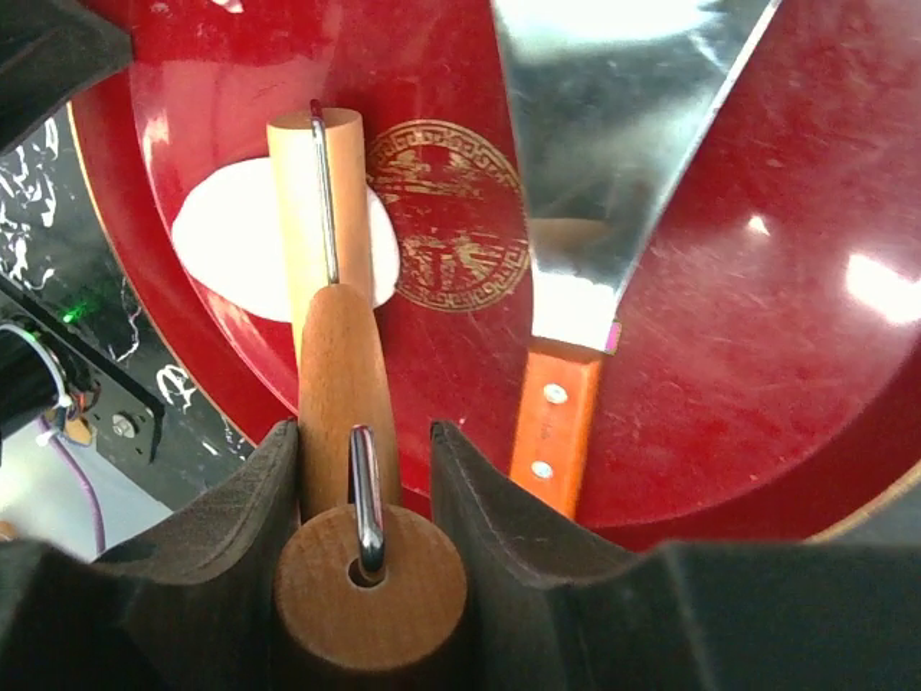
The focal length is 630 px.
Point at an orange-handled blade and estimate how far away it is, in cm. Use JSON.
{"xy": [564, 366], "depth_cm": 20.6}
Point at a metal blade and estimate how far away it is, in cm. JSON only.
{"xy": [619, 65], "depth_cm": 16.4}
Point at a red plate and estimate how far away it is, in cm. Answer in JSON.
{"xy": [797, 373], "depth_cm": 18.3}
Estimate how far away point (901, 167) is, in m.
0.146
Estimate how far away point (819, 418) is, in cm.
18.6
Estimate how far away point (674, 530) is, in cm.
23.0
